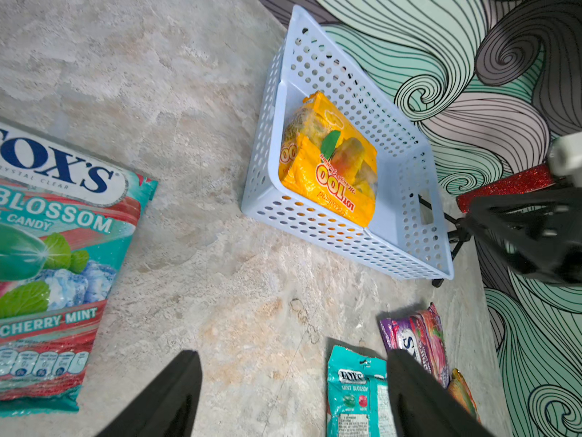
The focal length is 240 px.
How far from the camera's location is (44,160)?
0.17 m

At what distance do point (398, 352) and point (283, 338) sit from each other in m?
0.19

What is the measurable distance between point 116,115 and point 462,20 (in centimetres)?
54.8

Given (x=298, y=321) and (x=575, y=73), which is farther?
(x=575, y=73)

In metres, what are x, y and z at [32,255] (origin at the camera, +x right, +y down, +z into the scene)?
(-0.156, 0.021, 0.149)

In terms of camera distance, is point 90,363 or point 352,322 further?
point 352,322

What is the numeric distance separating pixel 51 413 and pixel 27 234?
104 millimetres

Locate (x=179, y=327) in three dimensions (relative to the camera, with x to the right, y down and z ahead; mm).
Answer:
(-93, 85, 204)

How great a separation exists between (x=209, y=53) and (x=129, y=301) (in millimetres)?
280

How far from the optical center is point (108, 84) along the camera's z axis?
0.23 meters

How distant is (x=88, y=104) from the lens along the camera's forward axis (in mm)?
211

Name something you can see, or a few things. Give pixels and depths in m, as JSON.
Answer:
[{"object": "green-white mint bag", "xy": [23, 245], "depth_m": 0.148}]

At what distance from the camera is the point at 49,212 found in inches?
6.30

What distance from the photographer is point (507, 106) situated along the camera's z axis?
0.53 m

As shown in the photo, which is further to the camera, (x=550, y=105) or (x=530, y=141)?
(x=530, y=141)

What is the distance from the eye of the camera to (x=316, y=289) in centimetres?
30.6

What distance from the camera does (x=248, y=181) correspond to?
0.884 ft

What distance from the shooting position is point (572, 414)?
53.6 cm
